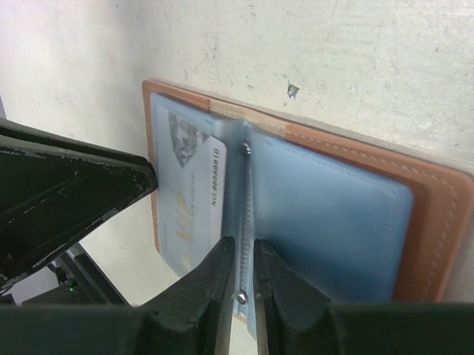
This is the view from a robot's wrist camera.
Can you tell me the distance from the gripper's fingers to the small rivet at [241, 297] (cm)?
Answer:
3.0
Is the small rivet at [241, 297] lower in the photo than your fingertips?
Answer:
yes
